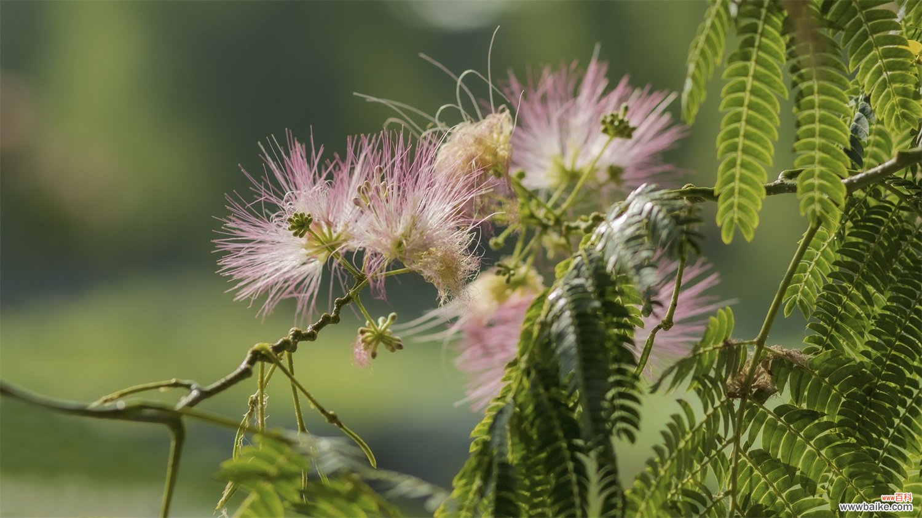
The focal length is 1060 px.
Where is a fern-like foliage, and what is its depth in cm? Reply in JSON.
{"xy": [573, 377], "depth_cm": 24.3}
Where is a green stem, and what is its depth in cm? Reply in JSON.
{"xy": [759, 353], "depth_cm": 27.5}
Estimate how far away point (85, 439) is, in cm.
23.7
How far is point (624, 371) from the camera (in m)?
0.25
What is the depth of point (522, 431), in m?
0.25
